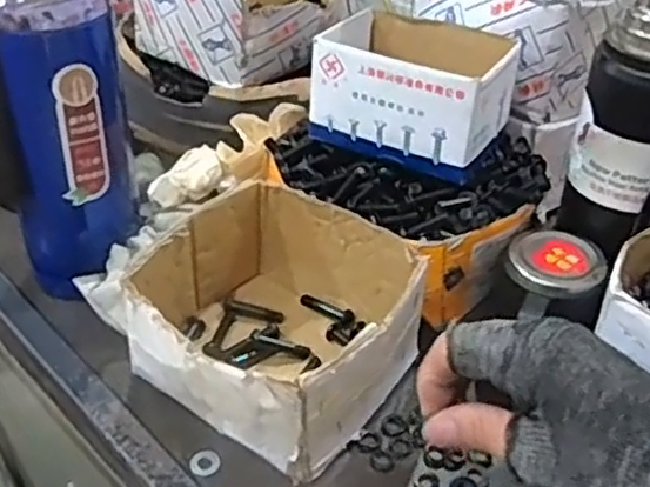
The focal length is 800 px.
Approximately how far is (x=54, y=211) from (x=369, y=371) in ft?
0.74

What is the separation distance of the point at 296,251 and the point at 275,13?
0.684ft

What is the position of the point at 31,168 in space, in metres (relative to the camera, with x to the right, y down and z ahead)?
(-0.182, -0.046, 0.494)

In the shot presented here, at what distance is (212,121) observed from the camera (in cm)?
62.9

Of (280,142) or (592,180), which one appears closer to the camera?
(592,180)

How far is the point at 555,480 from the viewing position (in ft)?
1.12

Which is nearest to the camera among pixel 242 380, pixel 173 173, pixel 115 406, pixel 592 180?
pixel 242 380

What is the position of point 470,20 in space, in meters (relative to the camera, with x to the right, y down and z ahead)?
(0.104, -0.159, 0.564)

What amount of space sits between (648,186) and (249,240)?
255 millimetres

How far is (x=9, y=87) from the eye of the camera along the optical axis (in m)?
0.46

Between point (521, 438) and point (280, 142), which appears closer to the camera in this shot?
point (521, 438)

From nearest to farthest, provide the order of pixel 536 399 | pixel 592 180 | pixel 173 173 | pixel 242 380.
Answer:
pixel 536 399 < pixel 242 380 < pixel 592 180 < pixel 173 173

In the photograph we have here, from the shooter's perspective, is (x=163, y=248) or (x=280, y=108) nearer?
(x=163, y=248)

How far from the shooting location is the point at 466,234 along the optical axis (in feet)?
1.61

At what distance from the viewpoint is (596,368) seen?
0.34m

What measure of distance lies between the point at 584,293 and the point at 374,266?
0.13 meters

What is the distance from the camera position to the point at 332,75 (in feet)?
1.66

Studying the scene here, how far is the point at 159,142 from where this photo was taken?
2.257 ft

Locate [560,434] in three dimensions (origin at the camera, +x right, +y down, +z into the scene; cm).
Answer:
(10.1, 8.2, 33.9)

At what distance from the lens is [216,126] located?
2.069 feet

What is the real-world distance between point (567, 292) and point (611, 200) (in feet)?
0.23

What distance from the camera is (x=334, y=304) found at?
0.53 metres

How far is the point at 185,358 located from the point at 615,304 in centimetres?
23.1
